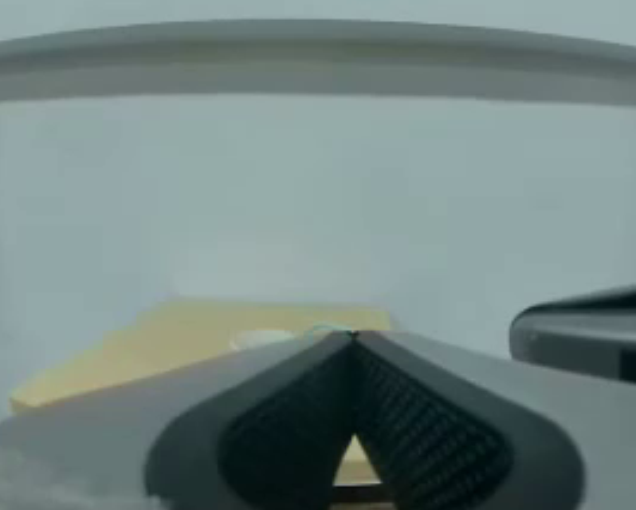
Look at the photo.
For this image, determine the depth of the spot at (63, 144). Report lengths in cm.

Approx. 96.5 centimeters.

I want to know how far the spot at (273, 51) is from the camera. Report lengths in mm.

Approx. 895 millimeters.

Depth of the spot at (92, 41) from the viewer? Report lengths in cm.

Approx. 84.0 centimeters.

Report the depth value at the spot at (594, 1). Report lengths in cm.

Approx. 69.9 centimeters.

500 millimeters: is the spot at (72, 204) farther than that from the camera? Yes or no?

Yes.

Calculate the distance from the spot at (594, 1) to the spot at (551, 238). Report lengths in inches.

Approx. 28.8 inches.

